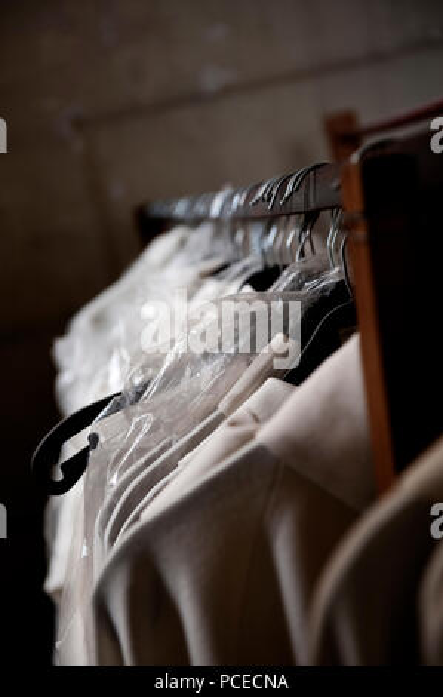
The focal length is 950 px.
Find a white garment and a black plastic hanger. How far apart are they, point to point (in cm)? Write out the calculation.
White garment: at (242, 537), depth ≈ 86.9 cm
Black plastic hanger: at (57, 444), depth ≈ 118.0 cm
Difference across the image ≈ 22.9 cm
Depth difference = 118.0 − 86.9 = 31.1 cm
Straight-line distance = √(difference across the image² + depth difference²) = √(22.9² + 31.1²) = 38.6 cm
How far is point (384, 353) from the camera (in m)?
0.795
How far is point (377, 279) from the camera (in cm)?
78.5
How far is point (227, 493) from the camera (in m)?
0.857
